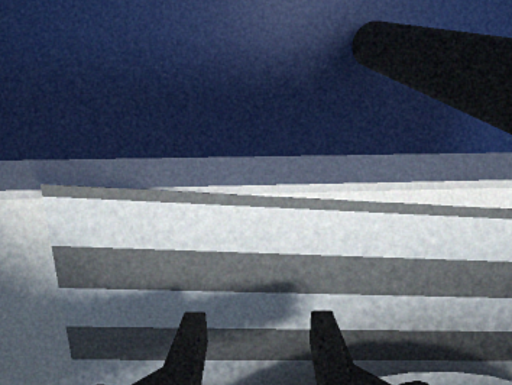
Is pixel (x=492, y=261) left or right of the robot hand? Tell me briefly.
Pixel (x=492, y=261)? right.
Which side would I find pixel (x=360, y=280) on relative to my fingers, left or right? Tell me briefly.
right
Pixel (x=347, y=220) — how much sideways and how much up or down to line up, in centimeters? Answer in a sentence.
Go 2.9 cm right and 2.8 cm up.
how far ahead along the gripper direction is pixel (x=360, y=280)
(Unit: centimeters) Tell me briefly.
2.0 cm forward.
